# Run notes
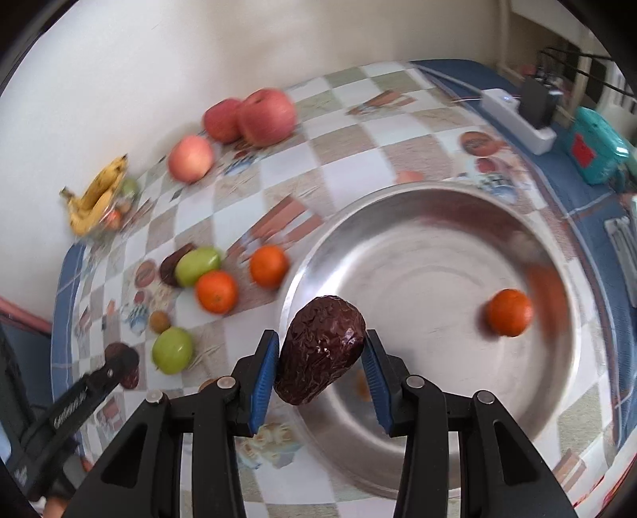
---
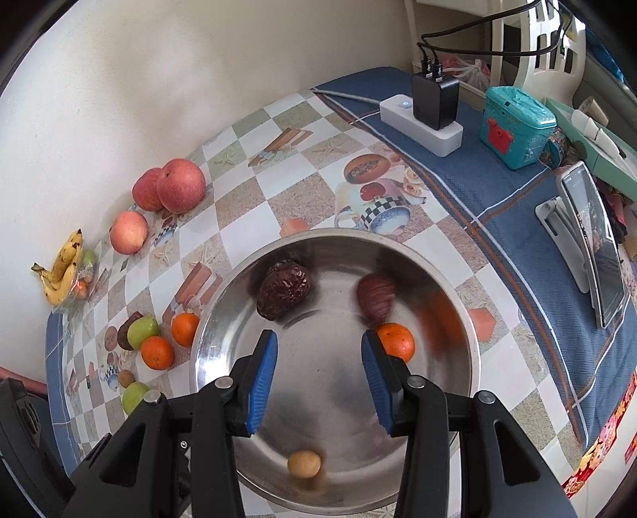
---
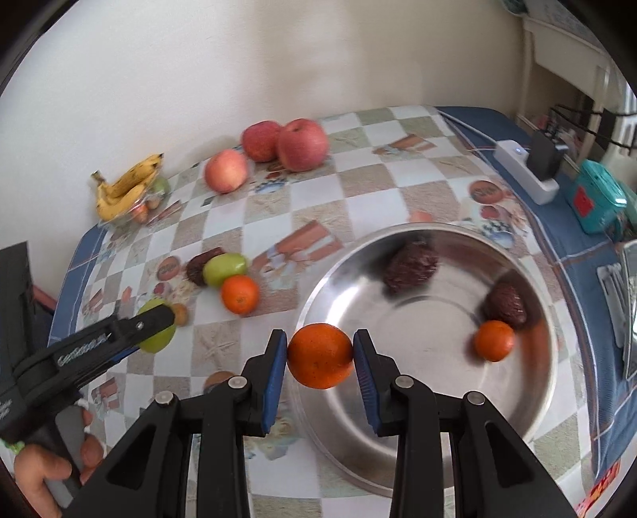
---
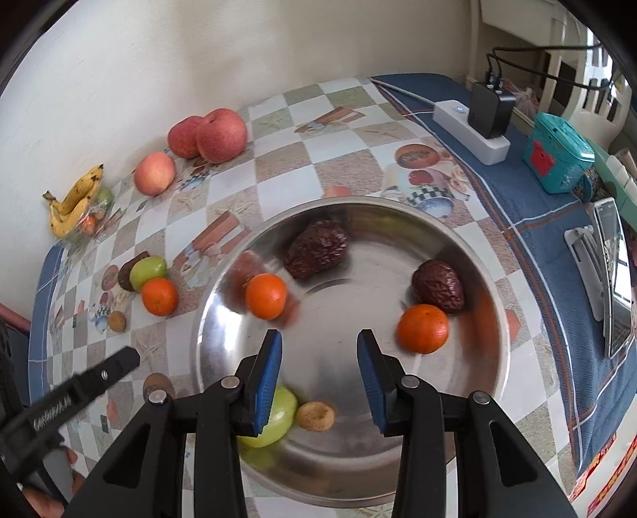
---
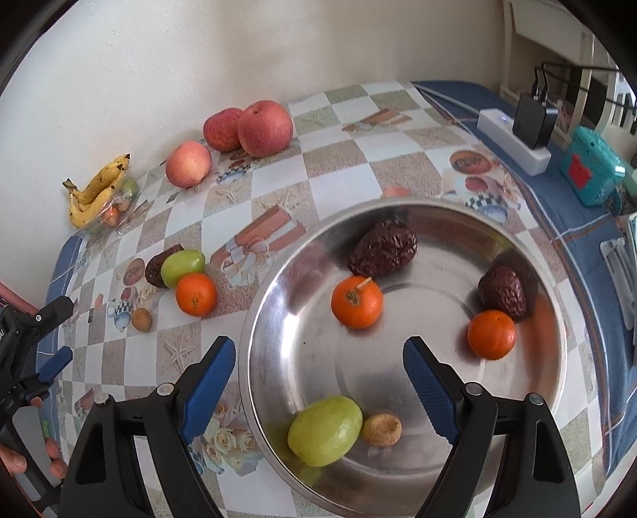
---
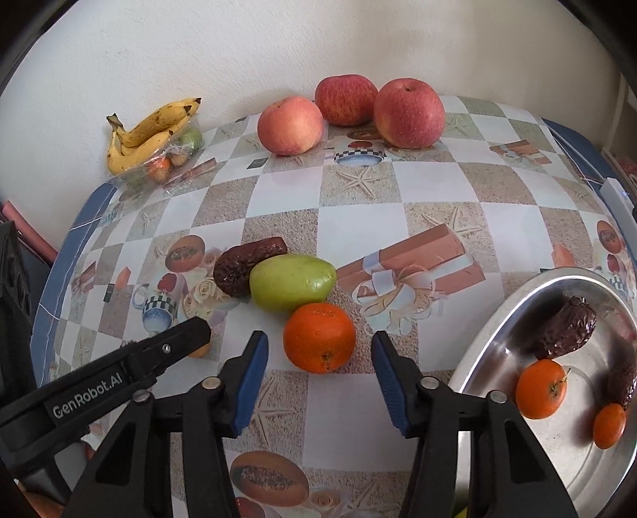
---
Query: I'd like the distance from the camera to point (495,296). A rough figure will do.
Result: I'd say 13 centimetres.
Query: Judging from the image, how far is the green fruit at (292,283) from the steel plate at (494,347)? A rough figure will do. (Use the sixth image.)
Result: It's about 12 centimetres.
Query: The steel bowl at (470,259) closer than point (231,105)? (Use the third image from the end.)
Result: Yes
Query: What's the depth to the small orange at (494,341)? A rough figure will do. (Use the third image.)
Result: That's 15 centimetres.
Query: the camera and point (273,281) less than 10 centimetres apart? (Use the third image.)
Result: No
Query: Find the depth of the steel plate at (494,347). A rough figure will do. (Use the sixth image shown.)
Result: Around 10 centimetres.
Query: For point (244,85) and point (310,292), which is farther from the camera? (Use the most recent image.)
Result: Point (244,85) is farther.
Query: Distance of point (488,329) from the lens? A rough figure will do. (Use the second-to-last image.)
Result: Approximately 13 centimetres.
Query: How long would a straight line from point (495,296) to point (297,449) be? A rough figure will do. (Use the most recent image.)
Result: ~16 centimetres
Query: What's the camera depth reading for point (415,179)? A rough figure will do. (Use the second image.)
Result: The camera is 23 centimetres from point (415,179).
